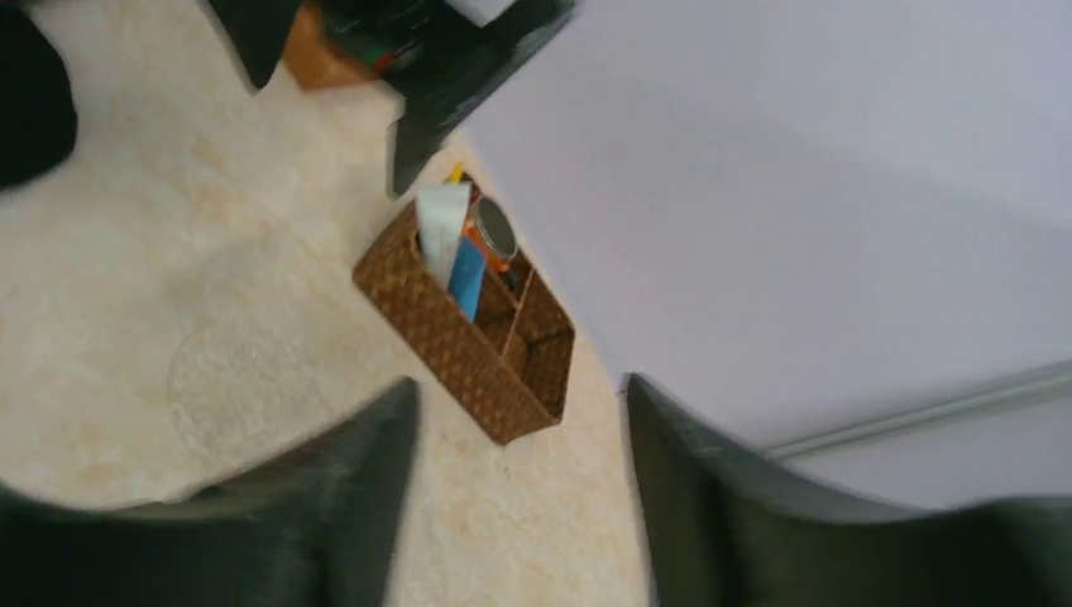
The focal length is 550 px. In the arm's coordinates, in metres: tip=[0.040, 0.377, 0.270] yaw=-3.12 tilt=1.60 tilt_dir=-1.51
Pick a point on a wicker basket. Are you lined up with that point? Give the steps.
Wicker basket: pixel (497, 357)
Going straight down, the gripper lands: left of the image
Error right in the image: about 0.251 m
Error up in the image: about 0.252 m
Image right, in the arm's axes = (cos(yaw), sin(yaw)) = (cos(-3.12), sin(-3.12)) = (-1.000, -0.022)
Image up, in the arm's axes = (-sin(yaw), cos(yaw)) = (0.022, -1.000)
Move = error right * image right + error up * image up = 0.251 * (-1.000, -0.022) + 0.252 * (0.022, -1.000) = (-0.245, -0.258) m
Target = tip + move = (0.040, 0.377) + (-0.245, -0.258) = (-0.205, 0.119) m
Distance to move = sqrt((-0.245)^2 + (-0.258)^2) = 0.356 m
Lined up (within 0.02 m)? 0.356 >= 0.02, so no
